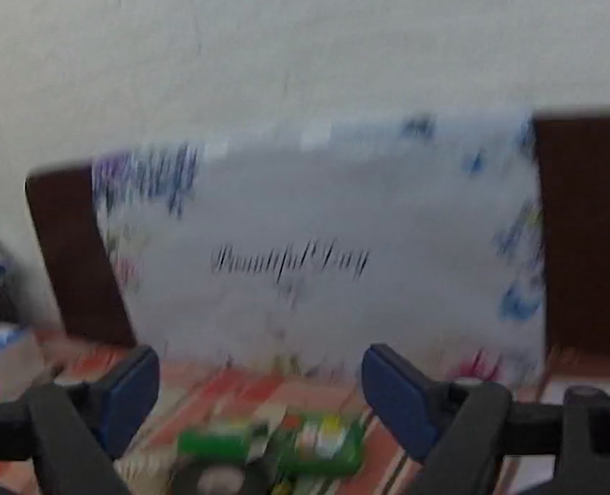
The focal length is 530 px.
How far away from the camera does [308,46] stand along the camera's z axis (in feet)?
1.397

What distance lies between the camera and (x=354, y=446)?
0.406m

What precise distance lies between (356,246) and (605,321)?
0.723 feet

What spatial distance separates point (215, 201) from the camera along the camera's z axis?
49.5 cm

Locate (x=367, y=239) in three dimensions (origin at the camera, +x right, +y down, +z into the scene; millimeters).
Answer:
(52, -7, 443)

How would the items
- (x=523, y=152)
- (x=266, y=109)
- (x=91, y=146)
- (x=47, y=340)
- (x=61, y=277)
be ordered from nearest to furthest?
(x=523, y=152), (x=266, y=109), (x=91, y=146), (x=61, y=277), (x=47, y=340)

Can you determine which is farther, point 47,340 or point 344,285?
point 47,340

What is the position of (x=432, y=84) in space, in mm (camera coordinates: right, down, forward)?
(101, -127, 397)

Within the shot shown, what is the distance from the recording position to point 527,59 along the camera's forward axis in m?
0.359

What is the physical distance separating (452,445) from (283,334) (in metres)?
0.446

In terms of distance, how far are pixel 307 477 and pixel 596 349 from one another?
0.256 m

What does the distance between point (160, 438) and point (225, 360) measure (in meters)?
0.120

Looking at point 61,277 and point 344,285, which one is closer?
point 344,285

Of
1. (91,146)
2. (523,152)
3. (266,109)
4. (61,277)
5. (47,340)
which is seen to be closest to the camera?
(523,152)

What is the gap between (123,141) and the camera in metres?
0.543

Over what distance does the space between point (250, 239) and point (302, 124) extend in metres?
0.116

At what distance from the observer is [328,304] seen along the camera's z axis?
481 mm

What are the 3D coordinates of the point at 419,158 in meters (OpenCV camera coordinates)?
(0.089, -0.068, 0.404)

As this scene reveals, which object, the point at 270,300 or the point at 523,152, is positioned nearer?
the point at 523,152

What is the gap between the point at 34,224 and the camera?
64.3 centimetres

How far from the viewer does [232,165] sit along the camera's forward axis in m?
0.475

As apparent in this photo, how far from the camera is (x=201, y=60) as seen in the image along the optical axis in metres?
0.470

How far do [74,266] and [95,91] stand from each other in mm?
224
